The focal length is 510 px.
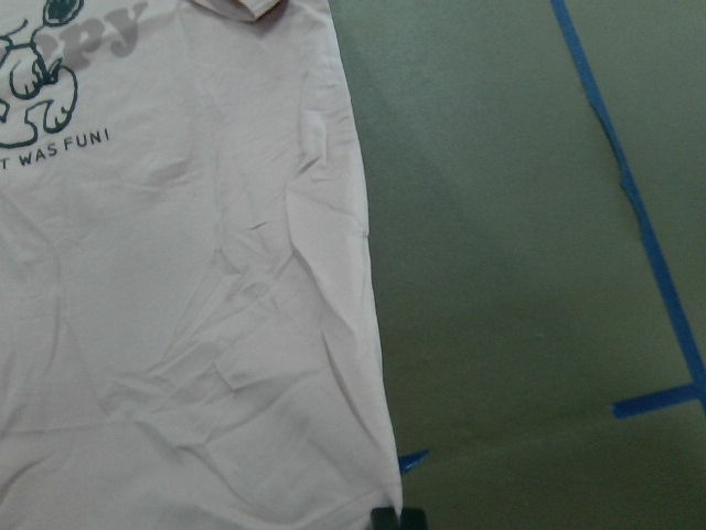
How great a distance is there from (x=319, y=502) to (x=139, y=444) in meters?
0.114

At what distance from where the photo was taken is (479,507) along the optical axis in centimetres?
29.8

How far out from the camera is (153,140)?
1.126ft

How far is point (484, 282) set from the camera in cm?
32.9

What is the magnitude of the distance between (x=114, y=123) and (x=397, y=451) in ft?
0.941

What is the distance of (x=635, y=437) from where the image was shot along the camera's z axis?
30.1cm

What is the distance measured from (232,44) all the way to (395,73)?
117 mm

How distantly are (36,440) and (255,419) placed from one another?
5.40 inches

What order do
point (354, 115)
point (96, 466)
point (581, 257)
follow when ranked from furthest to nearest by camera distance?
point (354, 115)
point (581, 257)
point (96, 466)

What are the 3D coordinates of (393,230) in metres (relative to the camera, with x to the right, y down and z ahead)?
(0.026, -0.022, 0.341)

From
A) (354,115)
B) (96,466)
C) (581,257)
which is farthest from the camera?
(354,115)

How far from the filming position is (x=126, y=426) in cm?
29.8

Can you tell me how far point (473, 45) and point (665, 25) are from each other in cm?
13.8

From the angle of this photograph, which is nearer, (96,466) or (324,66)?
(96,466)

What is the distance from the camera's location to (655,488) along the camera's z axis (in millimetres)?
294

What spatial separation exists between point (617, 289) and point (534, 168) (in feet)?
0.312

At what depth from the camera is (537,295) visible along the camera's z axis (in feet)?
1.067

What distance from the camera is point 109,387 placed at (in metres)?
0.305

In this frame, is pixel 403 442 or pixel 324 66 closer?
pixel 403 442

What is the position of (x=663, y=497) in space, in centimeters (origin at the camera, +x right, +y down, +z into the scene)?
(17.8, 13.5, 29.3)

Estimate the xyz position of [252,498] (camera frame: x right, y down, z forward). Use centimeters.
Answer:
(-5.4, 12.4, 26.9)

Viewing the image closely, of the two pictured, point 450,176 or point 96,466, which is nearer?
point 96,466

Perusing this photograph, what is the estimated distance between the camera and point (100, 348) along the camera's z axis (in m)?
0.311
